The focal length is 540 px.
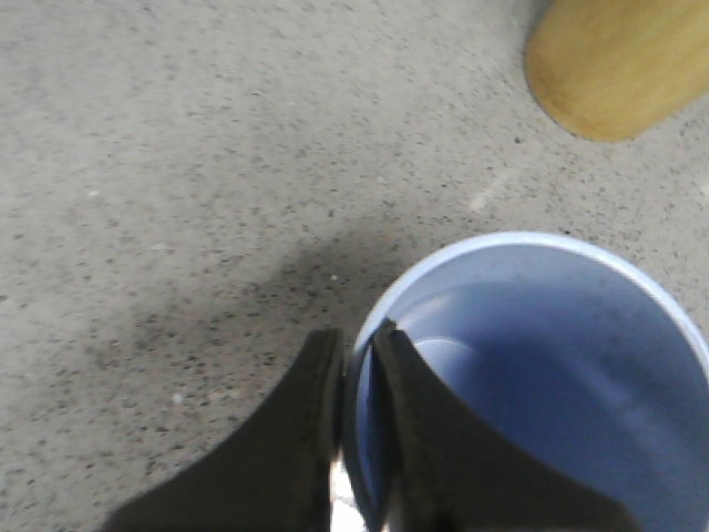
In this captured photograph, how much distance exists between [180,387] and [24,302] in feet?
0.226

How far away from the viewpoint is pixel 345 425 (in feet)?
0.364

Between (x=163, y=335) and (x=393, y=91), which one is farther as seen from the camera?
(x=393, y=91)

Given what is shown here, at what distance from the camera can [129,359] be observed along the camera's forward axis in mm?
214

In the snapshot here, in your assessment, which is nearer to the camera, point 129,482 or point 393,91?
point 129,482

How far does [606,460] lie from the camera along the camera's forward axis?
5.63 inches

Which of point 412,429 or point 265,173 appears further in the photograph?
point 265,173

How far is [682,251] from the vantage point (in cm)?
26.3

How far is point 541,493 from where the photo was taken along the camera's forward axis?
2.48 inches

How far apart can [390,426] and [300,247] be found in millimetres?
152

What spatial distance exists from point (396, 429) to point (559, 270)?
7.5 centimetres

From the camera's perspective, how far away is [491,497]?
6.2cm

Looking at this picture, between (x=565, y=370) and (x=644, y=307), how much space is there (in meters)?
0.037

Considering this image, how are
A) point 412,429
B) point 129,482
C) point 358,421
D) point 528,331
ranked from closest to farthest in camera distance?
1. point 412,429
2. point 358,421
3. point 528,331
4. point 129,482

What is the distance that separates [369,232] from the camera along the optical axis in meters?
0.242

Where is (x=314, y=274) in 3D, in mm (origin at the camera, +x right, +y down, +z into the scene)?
(-18, 14, 234)

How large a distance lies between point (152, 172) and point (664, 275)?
0.238m

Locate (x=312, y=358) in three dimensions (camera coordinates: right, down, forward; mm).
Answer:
(-8, 23, 105)

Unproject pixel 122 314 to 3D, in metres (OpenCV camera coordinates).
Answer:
(-0.093, 0.029, 0.218)

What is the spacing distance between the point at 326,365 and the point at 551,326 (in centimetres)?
8.4

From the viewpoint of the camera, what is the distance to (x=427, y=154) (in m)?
0.256

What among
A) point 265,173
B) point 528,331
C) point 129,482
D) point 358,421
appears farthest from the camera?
point 265,173

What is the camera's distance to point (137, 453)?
0.206 metres
